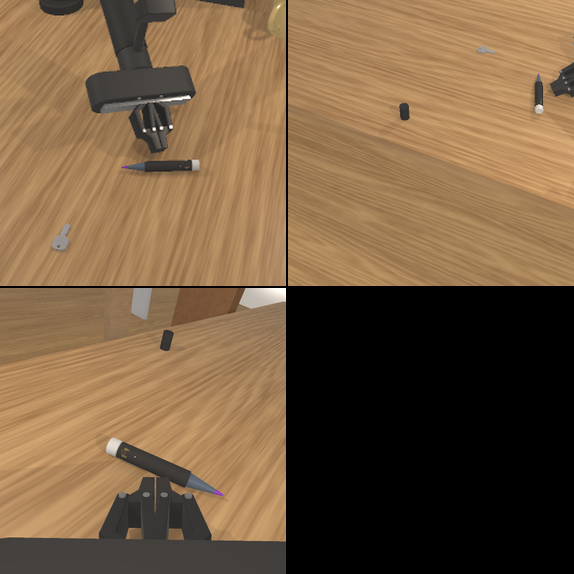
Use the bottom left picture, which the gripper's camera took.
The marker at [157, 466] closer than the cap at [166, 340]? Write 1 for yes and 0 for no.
1
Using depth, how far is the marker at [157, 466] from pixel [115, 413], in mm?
Straight line: 85 mm.
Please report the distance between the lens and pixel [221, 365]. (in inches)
Around 14.4 in.
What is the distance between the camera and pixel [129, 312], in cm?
It's roughly 133.4 cm from the lens.
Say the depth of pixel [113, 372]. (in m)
Estimated at 0.293 m.
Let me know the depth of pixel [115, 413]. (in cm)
The depth is 23.8 cm.
